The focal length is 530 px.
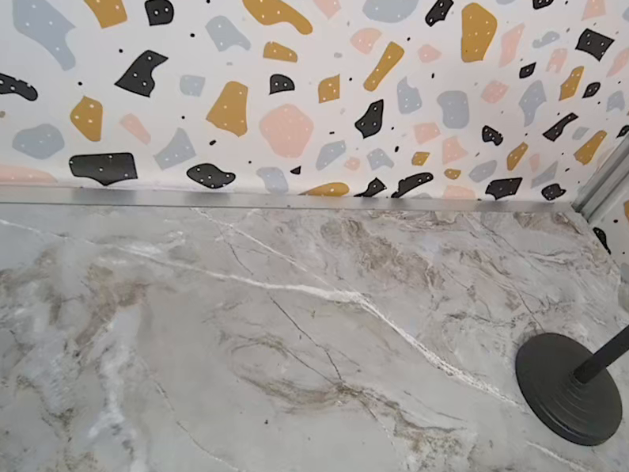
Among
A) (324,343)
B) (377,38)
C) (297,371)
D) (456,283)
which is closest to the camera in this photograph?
(297,371)

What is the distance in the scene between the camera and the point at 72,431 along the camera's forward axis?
13.78 inches

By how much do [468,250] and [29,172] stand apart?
448 mm

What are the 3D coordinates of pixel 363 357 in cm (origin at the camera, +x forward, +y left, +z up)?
(46.1, -4.4, -10.3)

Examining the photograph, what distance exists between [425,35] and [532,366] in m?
0.315

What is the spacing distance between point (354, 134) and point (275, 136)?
8.7cm

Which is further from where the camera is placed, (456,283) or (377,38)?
(456,283)

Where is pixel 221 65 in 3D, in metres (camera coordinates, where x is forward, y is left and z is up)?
(0.478, 0.078, 0.133)

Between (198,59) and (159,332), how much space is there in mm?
216

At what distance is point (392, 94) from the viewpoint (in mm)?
556

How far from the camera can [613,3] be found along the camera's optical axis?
556 mm

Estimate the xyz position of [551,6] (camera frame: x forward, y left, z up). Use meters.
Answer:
(0.536, -0.235, 0.208)

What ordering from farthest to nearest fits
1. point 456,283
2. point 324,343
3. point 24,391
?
point 456,283, point 324,343, point 24,391

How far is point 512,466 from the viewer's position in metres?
0.433

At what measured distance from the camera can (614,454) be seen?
18.69 inches

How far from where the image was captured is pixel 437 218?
2.055 ft

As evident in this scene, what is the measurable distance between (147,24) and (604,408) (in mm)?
517

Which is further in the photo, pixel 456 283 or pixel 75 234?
pixel 456 283

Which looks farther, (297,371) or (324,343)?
(324,343)

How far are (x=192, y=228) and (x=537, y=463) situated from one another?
0.367m

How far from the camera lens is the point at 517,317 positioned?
1.826ft

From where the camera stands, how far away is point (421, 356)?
0.482m

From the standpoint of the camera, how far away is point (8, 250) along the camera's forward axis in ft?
1.395
